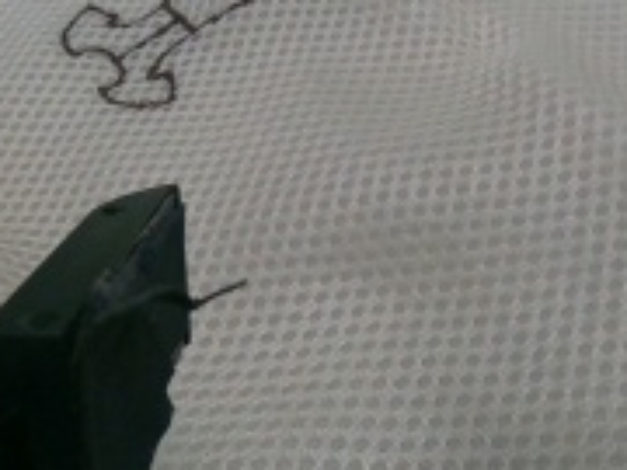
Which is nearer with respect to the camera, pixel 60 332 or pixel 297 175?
pixel 60 332

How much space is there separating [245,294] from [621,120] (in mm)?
91

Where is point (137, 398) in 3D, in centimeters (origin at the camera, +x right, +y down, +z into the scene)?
(-1.8, 1.7, 8.1)

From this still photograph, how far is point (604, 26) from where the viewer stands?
0.621ft

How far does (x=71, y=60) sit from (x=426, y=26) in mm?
94

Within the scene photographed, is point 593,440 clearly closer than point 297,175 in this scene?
Yes

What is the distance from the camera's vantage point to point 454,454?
0.138 m

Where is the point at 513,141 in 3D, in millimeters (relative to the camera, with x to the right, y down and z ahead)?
(45, -21, 165)

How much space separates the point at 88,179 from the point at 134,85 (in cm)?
3.0

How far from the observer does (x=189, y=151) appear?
18.2 centimetres

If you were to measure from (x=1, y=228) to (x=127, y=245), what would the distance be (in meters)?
0.103

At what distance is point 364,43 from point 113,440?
0.139 m

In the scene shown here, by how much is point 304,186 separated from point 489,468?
71mm

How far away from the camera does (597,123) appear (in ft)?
0.537

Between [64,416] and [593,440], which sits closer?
[64,416]

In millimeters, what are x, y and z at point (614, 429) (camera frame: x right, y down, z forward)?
(54, 35, 135)

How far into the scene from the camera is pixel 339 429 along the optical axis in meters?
0.142

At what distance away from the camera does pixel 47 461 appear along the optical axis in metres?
0.071

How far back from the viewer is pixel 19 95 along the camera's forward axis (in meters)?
0.196

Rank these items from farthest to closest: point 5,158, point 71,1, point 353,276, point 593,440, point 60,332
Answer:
point 71,1 > point 5,158 > point 353,276 > point 593,440 > point 60,332

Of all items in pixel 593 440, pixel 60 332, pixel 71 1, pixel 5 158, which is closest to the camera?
pixel 60 332

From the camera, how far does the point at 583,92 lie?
0.559ft

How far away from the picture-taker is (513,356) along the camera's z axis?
0.473 feet
